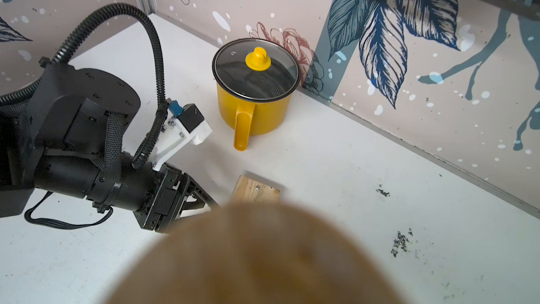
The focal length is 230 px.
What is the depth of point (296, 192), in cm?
46.1
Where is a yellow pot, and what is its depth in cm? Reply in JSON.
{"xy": [254, 68], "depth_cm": 43.8}
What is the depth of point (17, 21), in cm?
51.1
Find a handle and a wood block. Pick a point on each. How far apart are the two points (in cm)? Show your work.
Handle: pixel (245, 107), depth ≈ 40.8 cm
Wood block: pixel (250, 190), depth ≈ 41.0 cm
Difference in the image plane ≈ 13.7 cm
Depth difference = 41.0 − 40.8 = 0.2 cm
Distance = √(difference in the image plane² + depth difference²) = √(13.7² + 0.2²) = 13.7 cm
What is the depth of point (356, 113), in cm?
61.7
